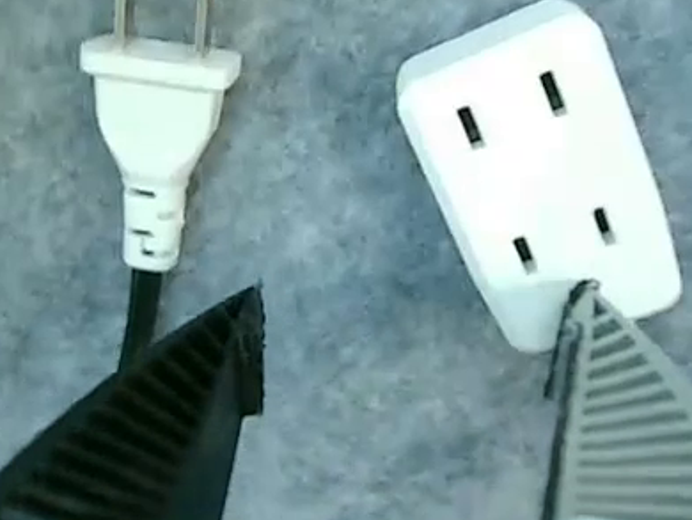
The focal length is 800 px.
What is the distance between the loose white two-prong plug at 160,116 and the white outlet socket at 536,173, measured point to point? Round it. I get 0.06 m.
Let me know the depth of the loose white two-prong plug at 160,116. Round it. I'd estimate 0.12 m.
How far is pixel 348,260 to pixel 662,52? Round it. Around 0.06 m.
Say the depth of the white outlet socket at 536,173. Round it. About 0.13 m from the camera.
Give the depth of pixel 547,139 relative to the camera. Round it. 0.12 m from the camera.
In this picture, how far from the camera is pixel 602,204? Round it. 0.13 m or so.
distance camera pixel 75,7
Round it. Close to 0.12 m.
